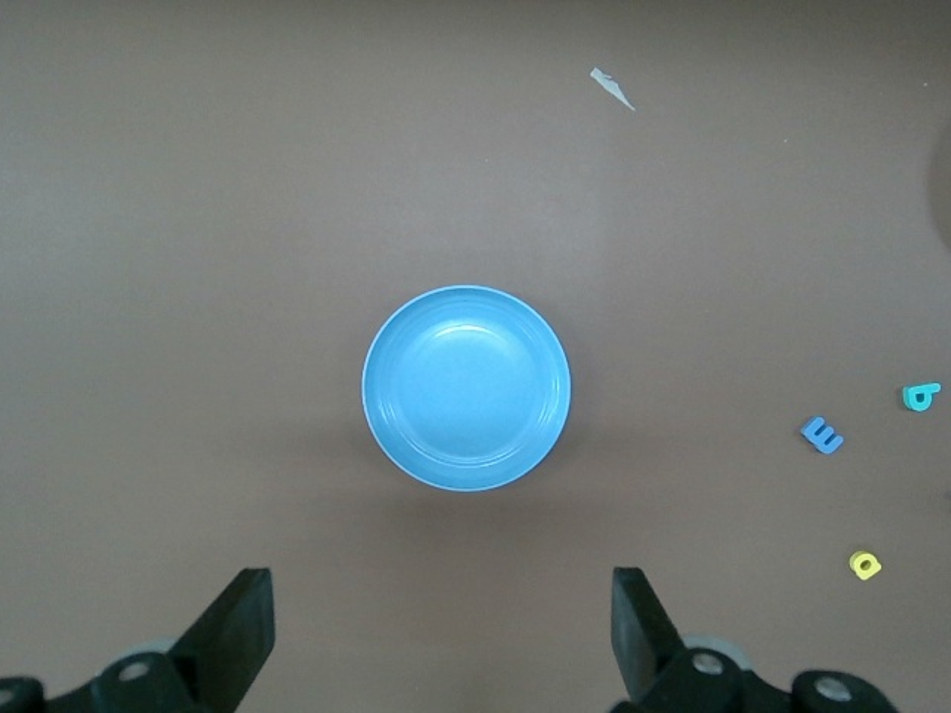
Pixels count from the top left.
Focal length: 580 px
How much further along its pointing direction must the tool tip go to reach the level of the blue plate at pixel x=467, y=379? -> 401 millimeters
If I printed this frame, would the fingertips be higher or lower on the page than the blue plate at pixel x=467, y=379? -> lower
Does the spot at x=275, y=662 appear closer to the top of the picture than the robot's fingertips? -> no
